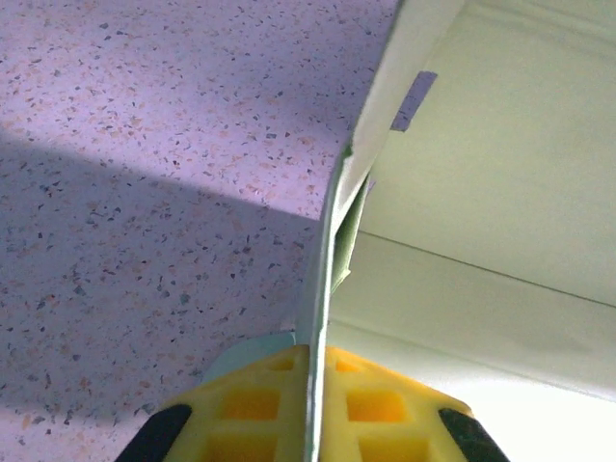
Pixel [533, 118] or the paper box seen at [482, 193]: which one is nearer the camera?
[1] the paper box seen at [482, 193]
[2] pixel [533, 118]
2
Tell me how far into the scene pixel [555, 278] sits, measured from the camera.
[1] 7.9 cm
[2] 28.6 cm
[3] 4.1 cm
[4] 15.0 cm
4
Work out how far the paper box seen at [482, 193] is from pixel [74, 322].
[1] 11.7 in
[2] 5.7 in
2
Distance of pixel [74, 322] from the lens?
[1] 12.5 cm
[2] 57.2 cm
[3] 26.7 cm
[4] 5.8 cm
1
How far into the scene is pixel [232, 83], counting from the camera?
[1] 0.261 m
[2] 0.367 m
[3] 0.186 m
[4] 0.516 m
3
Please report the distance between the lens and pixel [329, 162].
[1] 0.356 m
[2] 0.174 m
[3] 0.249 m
2
